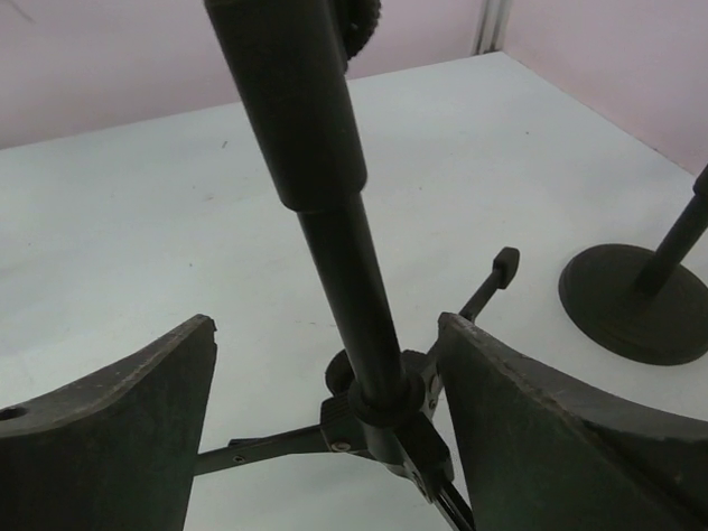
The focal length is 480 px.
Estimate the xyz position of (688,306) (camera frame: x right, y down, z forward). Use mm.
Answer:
(245, 30, 366)

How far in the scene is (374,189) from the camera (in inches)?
18.54

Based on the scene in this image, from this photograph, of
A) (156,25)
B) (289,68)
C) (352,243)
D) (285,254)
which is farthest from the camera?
(156,25)

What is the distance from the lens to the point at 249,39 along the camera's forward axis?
0.071m

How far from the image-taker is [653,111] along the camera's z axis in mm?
554

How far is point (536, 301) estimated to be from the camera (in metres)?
0.382

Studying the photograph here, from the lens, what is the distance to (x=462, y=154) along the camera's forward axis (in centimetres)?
51.9

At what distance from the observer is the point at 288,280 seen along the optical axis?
387mm

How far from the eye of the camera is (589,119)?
0.578 meters

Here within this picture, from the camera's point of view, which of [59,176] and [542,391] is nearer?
[542,391]

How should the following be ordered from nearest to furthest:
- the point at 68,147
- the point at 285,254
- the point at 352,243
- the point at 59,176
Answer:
the point at 352,243
the point at 285,254
the point at 59,176
the point at 68,147

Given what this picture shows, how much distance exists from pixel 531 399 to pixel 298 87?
0.064 m

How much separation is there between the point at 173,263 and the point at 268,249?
8.0cm

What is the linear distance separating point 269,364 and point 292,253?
109 mm

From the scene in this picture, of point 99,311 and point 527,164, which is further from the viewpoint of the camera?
point 527,164

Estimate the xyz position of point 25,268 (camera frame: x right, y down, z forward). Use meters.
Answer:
(-0.275, 0.002, 0.384)

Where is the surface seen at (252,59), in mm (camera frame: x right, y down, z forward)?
(-16, -31, 73)

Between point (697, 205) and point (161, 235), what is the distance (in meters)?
0.398

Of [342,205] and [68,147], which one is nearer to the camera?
[342,205]

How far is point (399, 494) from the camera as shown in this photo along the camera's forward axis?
278 millimetres

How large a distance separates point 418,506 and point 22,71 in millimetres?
588

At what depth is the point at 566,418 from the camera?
7.3 cm

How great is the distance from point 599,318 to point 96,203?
0.443 m
